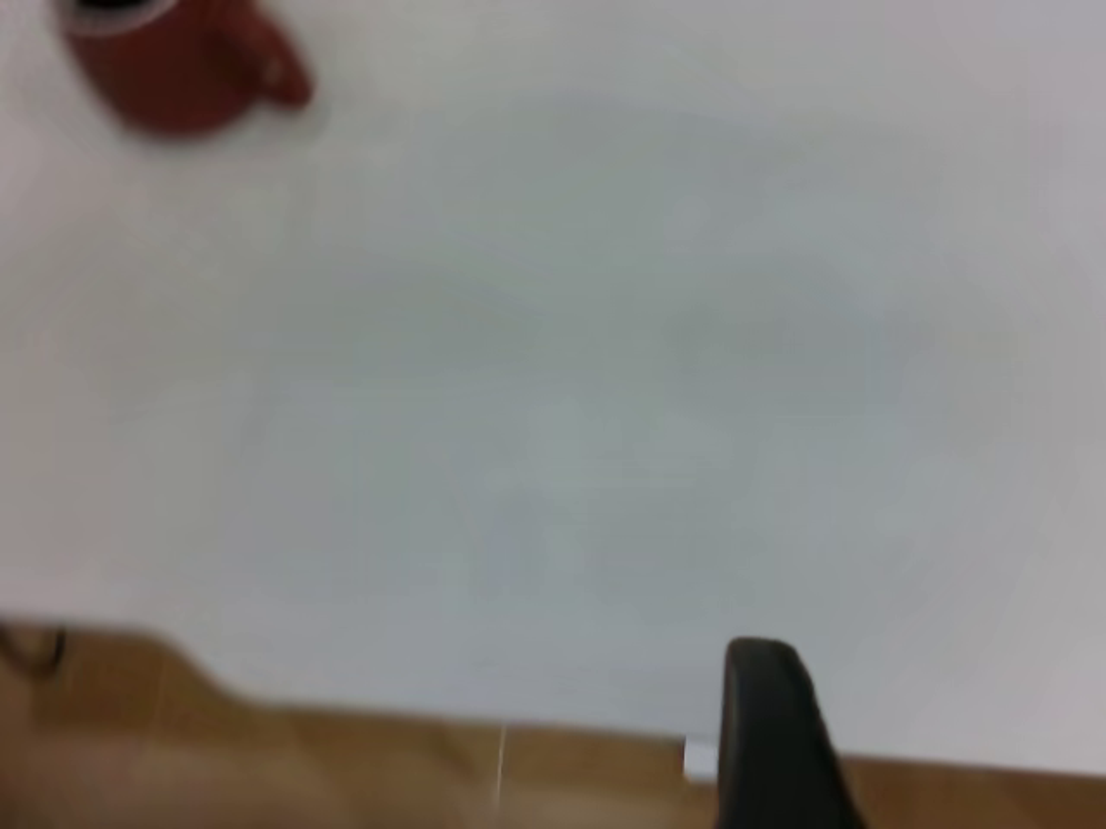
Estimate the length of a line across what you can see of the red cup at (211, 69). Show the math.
Real size ≈ 10.1 cm
Endpoints: (80, 69), (306, 69)
Size in the image = 306 − 80 = 226 px
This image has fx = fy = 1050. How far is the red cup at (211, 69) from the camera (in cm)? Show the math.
Distance from the camera = focal length × real size ÷ size in the image = 1050 × 10.1 ÷ 226 = 46.9 cm
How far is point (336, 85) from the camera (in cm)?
54.6
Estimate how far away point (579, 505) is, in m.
0.481
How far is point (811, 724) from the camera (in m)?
0.104
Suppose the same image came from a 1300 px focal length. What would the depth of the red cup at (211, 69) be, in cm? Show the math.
Distance from the camera = focal length × real size ÷ size in the image = 1300 × 10.1 ÷ 226 = 58.1 cm
